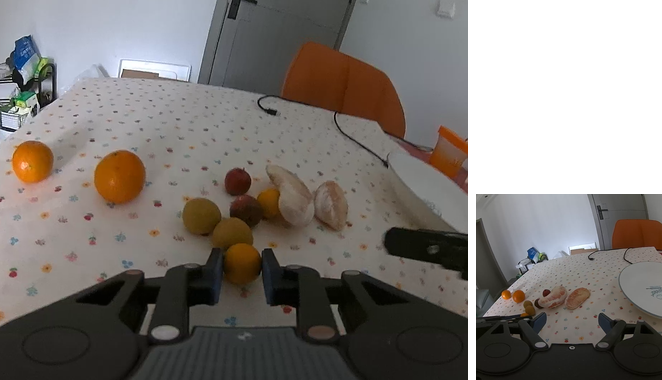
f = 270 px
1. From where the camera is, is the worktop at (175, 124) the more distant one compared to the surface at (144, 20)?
no
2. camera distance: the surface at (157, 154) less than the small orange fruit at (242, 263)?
no
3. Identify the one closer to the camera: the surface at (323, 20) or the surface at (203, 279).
The surface at (203, 279) sits closer.
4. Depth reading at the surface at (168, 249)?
About 17.6 cm.
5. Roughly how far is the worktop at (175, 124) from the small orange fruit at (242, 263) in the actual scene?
Around 23.8 cm, point to point.
